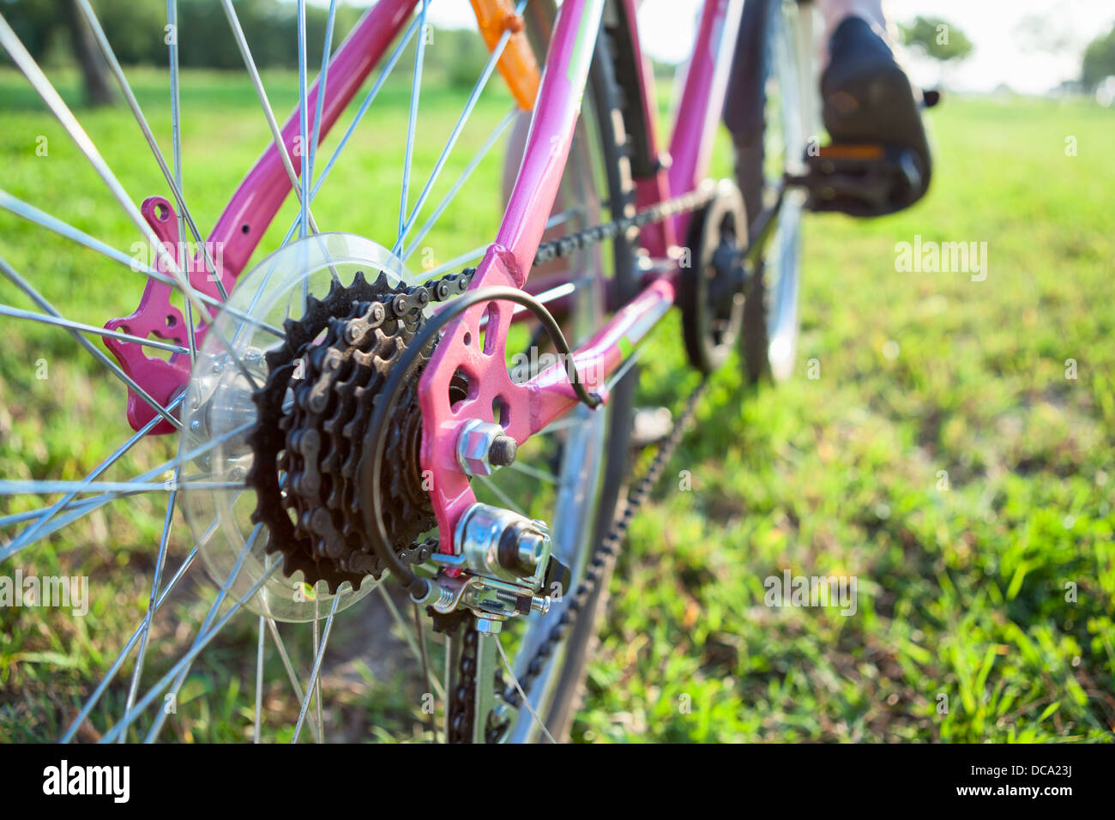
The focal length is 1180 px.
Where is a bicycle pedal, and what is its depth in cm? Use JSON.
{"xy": [862, 178], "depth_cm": 95.2}
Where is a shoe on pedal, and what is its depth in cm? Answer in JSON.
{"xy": [869, 129], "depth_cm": 94.2}
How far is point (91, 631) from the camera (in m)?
0.749
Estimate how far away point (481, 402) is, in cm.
56.0
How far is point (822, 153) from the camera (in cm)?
96.1
